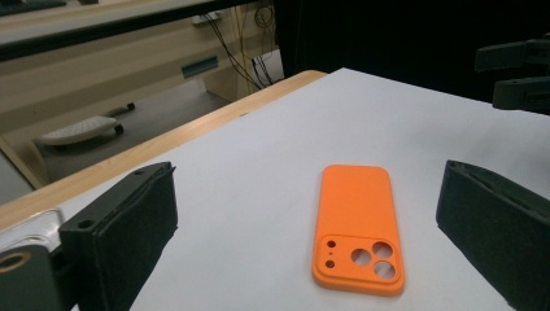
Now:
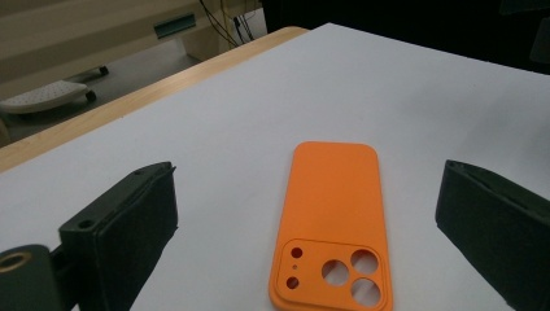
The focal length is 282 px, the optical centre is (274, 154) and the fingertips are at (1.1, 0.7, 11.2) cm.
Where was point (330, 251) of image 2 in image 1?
[356, 242]
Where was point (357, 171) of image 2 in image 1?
[374, 186]
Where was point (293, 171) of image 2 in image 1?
[324, 186]
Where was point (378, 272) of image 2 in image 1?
[393, 257]
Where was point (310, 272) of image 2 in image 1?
[342, 257]
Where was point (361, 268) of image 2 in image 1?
[381, 255]
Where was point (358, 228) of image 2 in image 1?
[377, 227]
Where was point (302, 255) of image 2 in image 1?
[336, 246]
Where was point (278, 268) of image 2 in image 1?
[318, 254]
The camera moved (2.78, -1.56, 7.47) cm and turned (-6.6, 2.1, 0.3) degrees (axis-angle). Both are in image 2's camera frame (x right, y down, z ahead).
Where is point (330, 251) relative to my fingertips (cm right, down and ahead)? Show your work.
Match in image 1: (356, 242)
Lens distortion: small
Corrected for the turn = (356, 242) rotated by (6.6, -2.1, -0.3) degrees = (343, 206)
Disparity in y = 206 - 251 = -45 px
Pixels from centre = 206 - 154 = 52 px
Depth = (focal length × move down - pixels from centre × move ahead) / disparity = (282 × (-1.56) - 52 × 7.47) / (-45) = (-439.92 - 388.44) / (-45) = -828.36 / (-45) = 18.4 cm
Right of the camera = (x - centre x) × depth / focal length = (330 - 274) × 18.4 / 282 = 3.7 cm
Down from the camera = (y - centre y) × depth / focal length = (251 - 154) × 18.4 / 282 = 6.3 cm
From the fingertips = (right, down, depth) - fingertips = (3.7, 6.3, 18.4) - (1.1, 0.7, 11.2) = (2.6, 5.6, 7.2) cm
If I closed now, would that point be between the fingertips? no
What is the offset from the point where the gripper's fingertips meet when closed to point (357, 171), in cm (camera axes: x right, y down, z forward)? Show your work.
Match in image 1: (374, 186)
Lens distortion: small
Corrected for the turn = (374, 186) rotated by (6.6, -2.1, -0.3) degrees = (362, 153)
Disparity in y = 153 - 171 = -18 px
Pixels from centre = 153 - 154 = -1 px
Depth = (focal length × move down - pixels from centre × move ahead) / disparity = (282 × (-1.56) - (-1) × 7.47) / (-18) = (-439.92 - (-7.47)) / (-18) = -432.45 / (-18) = 24.0 cm
Right of the camera = (x - centre x) × depth / focal length = (357 - 274) × 24.0 / 282 = 7.1 cm
Down from the camera = (y - centre y) × depth / focal length = (171 - 154) × 24.0 / 282 = 1.4 cm
From the fingertips = (right, down, depth) - fingertips = (7.1, 1.4, 24.0) - (1.1, 0.7, 11.2) = (6.0, 0.7, 12.8) cm
If I closed now, would that point be between the fingertips? no
